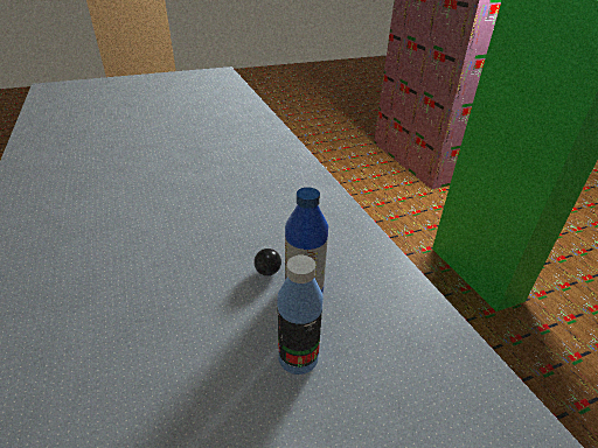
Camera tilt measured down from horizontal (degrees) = 36
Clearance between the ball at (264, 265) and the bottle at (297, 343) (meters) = 0.116
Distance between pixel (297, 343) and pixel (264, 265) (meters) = 0.172
